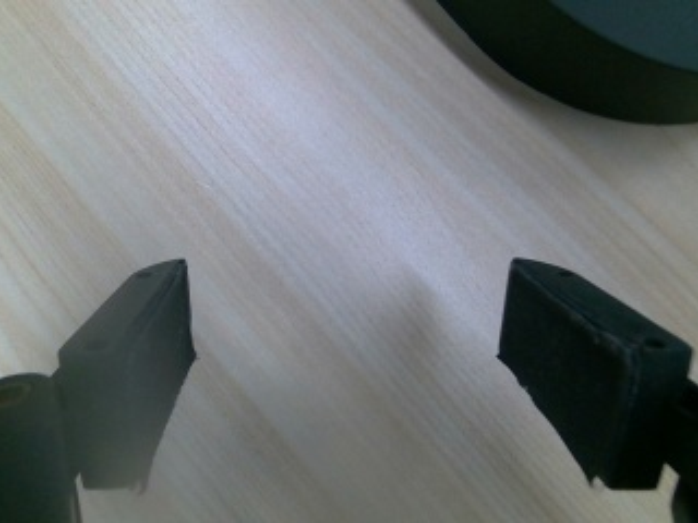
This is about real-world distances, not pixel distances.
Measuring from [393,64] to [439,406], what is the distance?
0.329 ft

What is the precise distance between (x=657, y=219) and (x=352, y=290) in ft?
0.30

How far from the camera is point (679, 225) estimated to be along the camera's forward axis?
0.15 meters

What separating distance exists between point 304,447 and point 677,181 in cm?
13.3

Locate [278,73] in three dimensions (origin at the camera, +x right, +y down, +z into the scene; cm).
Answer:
(-2.1, -5.6, 13.8)

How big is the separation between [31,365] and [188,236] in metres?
0.06

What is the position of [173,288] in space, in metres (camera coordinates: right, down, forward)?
(-0.033, 0.005, 0.087)

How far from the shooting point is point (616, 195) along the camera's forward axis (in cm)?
14.6

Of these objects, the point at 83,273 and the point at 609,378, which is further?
the point at 83,273

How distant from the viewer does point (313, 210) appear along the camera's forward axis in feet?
0.45

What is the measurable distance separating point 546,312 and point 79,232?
121mm

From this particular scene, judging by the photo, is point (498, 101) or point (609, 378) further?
point (498, 101)

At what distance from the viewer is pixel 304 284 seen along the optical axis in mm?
134

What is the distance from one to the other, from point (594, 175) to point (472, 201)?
1.47 inches

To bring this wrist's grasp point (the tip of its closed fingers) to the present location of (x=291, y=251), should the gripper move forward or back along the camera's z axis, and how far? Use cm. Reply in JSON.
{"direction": "forward", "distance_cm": 2.2}

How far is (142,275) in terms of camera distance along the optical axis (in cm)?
8.9

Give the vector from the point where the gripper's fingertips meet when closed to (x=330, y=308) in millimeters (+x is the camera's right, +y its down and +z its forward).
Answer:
(-4, 7, 22)

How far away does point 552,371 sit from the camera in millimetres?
86

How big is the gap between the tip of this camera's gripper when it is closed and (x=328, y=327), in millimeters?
25

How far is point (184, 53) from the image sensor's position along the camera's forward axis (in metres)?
0.14

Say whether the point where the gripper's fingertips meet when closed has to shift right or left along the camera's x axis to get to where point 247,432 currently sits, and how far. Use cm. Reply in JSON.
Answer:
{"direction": "left", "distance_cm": 2.6}

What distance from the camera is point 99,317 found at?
0.237ft

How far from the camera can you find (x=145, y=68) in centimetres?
13.5

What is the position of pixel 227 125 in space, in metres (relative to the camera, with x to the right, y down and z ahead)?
(-0.035, -0.040, 0.136)
